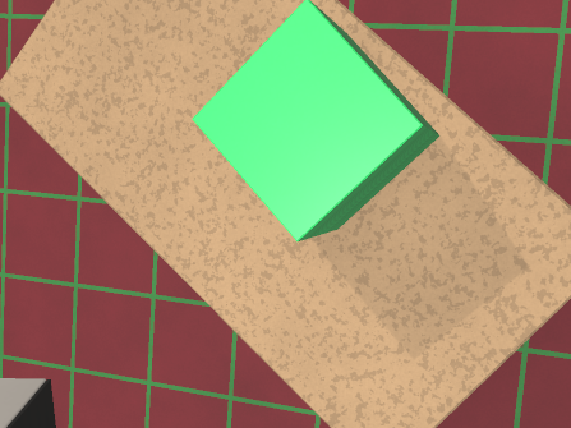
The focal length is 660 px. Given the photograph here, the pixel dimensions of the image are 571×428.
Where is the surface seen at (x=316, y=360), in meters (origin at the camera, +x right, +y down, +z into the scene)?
(0.010, 0.046, 0.205)

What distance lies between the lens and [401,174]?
0.193 metres

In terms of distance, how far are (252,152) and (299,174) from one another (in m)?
0.013

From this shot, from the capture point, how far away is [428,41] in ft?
0.886

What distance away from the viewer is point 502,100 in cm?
26.2

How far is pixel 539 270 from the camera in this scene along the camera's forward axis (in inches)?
7.16

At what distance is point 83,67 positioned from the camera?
22.6 centimetres

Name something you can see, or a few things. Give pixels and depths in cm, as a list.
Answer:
- box (349, 291): 20.0 cm
- cube (313, 124): 15.8 cm

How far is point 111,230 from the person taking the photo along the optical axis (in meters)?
0.323

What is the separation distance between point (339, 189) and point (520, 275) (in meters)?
0.065

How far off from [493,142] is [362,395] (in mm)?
86

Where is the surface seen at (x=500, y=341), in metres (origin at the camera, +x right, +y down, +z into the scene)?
(0.062, 0.037, 0.186)

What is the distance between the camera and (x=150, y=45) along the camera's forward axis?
217mm

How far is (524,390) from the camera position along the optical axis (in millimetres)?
265

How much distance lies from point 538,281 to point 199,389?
0.184 m
